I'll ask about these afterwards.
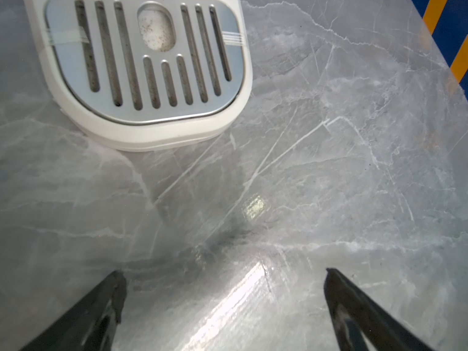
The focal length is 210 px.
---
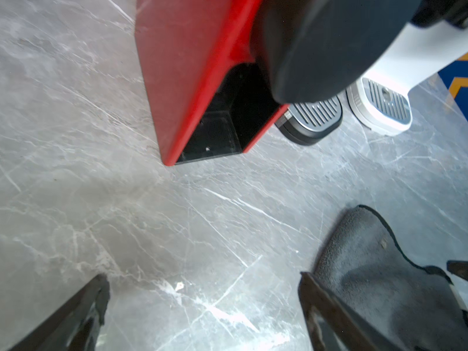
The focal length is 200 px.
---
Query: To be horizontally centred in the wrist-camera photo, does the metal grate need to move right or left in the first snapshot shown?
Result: right
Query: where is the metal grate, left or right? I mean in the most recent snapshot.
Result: right
